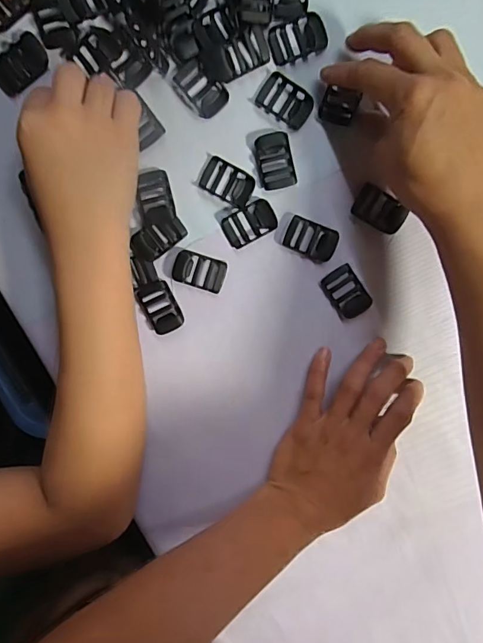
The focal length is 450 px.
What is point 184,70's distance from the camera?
0.32m

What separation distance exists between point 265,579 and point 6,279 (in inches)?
11.40

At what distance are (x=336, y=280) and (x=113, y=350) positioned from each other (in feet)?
0.56

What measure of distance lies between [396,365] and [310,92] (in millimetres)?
207

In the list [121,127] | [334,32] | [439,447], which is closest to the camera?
[121,127]

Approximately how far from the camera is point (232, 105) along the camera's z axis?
1.067ft

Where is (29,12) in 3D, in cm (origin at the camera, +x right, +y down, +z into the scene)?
(-14.9, -21.8, 31.9)

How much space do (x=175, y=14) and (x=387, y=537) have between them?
436 millimetres

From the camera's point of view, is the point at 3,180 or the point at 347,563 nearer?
the point at 3,180

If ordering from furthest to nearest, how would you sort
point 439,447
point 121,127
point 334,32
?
point 439,447
point 334,32
point 121,127

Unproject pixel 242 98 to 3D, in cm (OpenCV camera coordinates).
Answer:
(0.0, -16.0, 32.5)

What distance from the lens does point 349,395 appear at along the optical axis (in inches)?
13.34

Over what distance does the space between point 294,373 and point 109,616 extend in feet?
0.65

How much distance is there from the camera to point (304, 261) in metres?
0.34

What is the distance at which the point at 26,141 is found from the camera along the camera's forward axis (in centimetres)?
26.3

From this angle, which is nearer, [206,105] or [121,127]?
[121,127]

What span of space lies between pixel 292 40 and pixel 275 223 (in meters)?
0.13

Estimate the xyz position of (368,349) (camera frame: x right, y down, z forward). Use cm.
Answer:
(9.8, 2.1, 34.8)

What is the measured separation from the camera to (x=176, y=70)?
323mm

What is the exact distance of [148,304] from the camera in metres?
0.35

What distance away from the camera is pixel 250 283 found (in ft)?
1.14

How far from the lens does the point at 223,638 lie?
15.64 inches

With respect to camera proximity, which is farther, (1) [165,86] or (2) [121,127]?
(1) [165,86]
